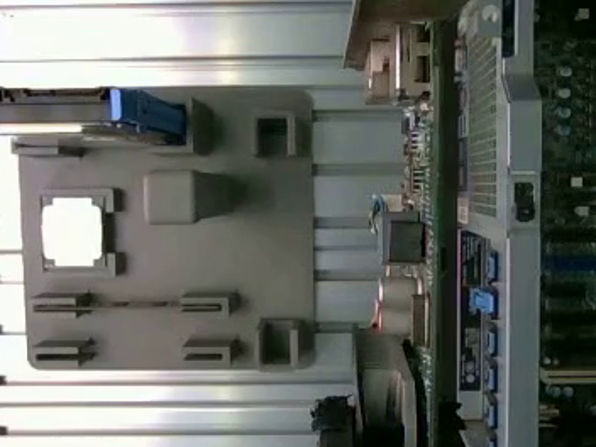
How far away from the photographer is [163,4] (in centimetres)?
50.5

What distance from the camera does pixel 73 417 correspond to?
20.96 inches

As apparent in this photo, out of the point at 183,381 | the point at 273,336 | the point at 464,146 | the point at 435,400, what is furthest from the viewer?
the point at 183,381

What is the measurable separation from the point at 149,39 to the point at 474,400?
36.1cm

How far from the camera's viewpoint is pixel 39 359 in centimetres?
50.1

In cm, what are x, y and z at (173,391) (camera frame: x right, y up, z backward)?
(-9.6, -13.1, -52.3)

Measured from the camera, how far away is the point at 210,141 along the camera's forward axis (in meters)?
0.499

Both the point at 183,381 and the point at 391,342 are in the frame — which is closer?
the point at 391,342

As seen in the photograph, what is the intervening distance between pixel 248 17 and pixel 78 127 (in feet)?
0.624

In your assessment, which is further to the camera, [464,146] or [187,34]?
[187,34]

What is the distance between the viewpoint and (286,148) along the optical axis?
46.7 centimetres

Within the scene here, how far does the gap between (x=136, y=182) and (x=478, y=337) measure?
279 millimetres

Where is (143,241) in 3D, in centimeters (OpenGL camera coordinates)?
(-11.5, -1.4, -51.1)

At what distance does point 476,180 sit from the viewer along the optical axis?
1.336 ft

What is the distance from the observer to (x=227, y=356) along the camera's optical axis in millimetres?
486

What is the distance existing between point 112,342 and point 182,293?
0.065 m

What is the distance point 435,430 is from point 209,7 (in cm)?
43.6

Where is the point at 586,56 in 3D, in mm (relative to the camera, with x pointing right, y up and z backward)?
(205, 119, -460)

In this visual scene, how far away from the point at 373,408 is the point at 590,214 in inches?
15.29

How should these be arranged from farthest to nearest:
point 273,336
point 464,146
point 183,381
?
point 183,381
point 273,336
point 464,146

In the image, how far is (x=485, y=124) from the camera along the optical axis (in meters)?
0.381

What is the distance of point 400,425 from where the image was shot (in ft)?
0.426

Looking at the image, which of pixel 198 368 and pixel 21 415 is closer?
pixel 198 368
